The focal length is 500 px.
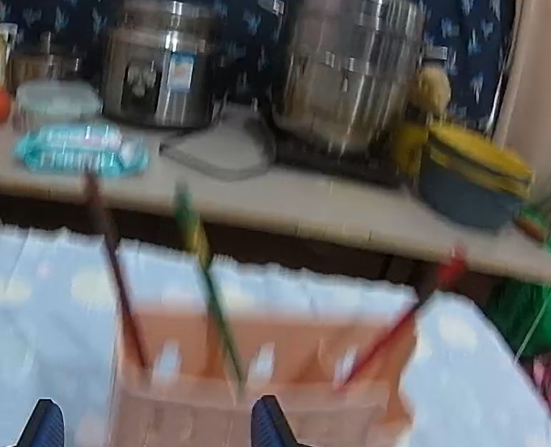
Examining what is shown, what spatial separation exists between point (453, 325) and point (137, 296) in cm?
41.0

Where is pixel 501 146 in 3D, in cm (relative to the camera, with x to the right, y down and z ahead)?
(60.6, -21.0, 121.7)

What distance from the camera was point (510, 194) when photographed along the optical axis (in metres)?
0.861

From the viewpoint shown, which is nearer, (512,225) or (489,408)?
(489,408)

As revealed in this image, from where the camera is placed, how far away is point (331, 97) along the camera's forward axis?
2.926ft

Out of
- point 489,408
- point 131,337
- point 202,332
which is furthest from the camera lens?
point 489,408

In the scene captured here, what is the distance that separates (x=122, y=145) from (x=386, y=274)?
53.5 cm

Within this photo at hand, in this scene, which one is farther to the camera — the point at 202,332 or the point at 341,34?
the point at 341,34

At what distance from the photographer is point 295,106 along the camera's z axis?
3.066ft

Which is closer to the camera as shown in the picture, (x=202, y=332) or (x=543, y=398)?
(x=202, y=332)

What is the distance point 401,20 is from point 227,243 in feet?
1.705

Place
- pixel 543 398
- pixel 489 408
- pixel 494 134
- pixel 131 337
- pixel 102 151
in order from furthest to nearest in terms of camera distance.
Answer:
pixel 494 134 > pixel 543 398 > pixel 102 151 > pixel 489 408 > pixel 131 337

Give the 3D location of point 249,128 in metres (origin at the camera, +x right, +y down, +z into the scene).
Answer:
(-0.055, -0.224, 1.159)

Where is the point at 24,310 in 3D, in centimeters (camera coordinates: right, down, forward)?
(-23.1, 8.0, 41.5)

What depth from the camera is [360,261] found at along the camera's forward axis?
893 mm

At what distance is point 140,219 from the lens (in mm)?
737

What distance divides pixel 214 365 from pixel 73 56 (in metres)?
0.978

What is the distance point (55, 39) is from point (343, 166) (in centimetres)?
78.9

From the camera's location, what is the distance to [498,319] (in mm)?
1044

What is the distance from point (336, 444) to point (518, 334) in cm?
91.4

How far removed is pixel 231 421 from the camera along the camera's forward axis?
0.727 feet

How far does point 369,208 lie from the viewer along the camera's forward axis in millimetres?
859

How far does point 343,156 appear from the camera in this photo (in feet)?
3.102
